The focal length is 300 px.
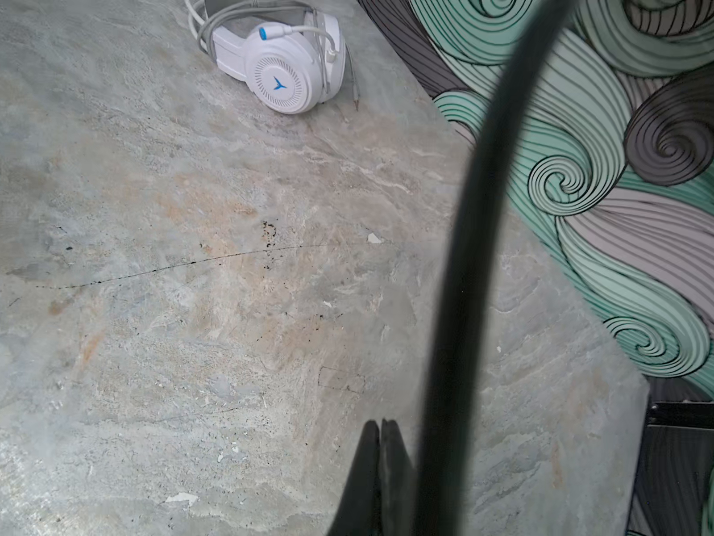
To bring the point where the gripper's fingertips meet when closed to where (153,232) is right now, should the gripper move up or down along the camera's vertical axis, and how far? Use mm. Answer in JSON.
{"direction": "up", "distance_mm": 83}

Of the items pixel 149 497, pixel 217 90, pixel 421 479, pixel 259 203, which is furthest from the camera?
pixel 217 90

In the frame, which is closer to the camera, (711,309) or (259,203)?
(259,203)

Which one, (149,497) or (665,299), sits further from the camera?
(665,299)

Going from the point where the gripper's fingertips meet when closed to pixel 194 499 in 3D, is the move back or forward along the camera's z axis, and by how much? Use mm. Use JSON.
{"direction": "forward", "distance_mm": 175}

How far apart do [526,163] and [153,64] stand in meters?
0.590

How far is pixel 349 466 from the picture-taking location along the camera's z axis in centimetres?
32.0

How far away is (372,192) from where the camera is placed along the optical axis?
1.478 ft

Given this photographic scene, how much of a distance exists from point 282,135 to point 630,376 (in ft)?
2.431

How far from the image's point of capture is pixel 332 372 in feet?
1.131

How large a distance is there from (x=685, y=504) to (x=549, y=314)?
0.347 m

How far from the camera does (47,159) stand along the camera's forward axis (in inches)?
12.26

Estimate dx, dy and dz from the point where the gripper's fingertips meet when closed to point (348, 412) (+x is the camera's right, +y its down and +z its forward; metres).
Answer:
(-0.013, 0.100, 0.242)

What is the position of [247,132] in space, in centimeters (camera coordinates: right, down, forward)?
(-14.0, -16.6, 40.3)

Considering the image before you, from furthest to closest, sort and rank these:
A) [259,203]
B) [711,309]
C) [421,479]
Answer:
[711,309] > [259,203] > [421,479]

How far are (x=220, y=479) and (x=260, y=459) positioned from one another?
3.5cm

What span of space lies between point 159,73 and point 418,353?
0.459m

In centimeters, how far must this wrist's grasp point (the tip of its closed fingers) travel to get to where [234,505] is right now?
26.1

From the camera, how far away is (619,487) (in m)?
0.450

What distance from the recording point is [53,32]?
35.1 cm

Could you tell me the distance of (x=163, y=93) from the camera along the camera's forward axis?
1.234 ft

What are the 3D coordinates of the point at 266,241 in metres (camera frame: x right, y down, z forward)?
(-0.104, -0.029, 0.365)

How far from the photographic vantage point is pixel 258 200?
1.241ft

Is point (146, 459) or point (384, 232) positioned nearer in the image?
point (146, 459)

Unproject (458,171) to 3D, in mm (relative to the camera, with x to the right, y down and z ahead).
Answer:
(190, -167, 543)

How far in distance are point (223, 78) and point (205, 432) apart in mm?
401

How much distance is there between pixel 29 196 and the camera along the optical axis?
0.297 meters
